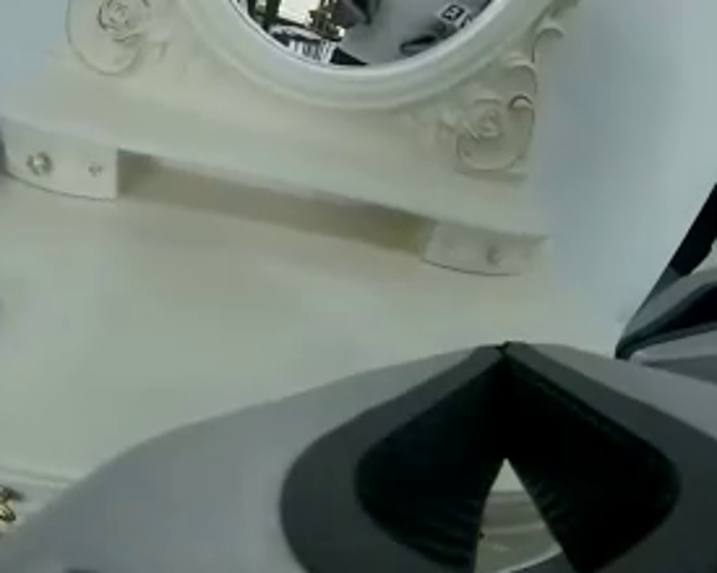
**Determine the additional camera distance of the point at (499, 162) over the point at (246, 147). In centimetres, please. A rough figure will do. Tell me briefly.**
8 centimeters.

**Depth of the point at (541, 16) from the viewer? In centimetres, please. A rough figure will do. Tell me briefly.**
Estimated at 40 centimeters.

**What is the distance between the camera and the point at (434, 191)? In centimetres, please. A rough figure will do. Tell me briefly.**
About 51 centimeters from the camera.

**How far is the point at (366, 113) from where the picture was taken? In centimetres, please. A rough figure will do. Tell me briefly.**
Roughly 50 centimeters.

